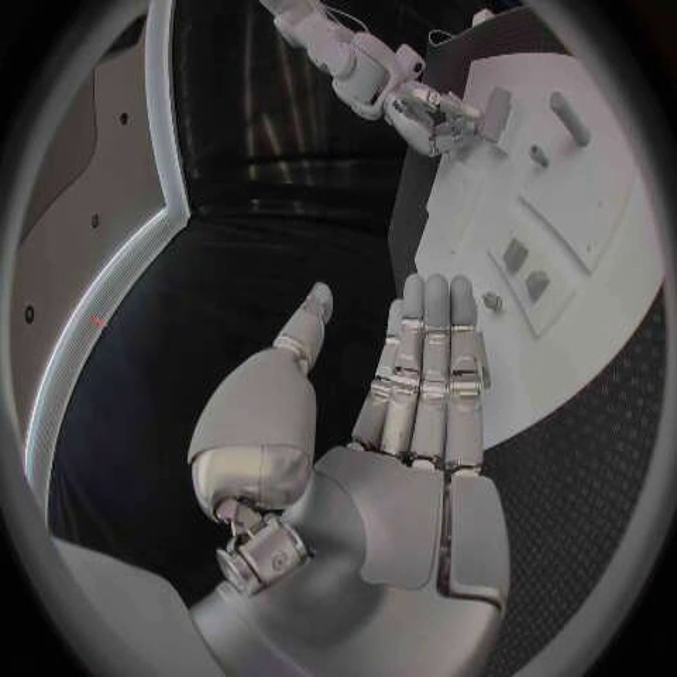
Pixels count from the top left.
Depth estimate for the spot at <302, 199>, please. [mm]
1257 mm

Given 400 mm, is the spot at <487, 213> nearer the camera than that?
yes

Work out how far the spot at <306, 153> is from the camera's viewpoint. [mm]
1025 mm

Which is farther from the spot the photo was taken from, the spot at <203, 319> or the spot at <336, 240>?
the spot at <336, 240>

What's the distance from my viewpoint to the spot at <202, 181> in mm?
1164 mm

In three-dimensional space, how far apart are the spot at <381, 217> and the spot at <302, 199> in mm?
585 mm

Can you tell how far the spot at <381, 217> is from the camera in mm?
1234 mm

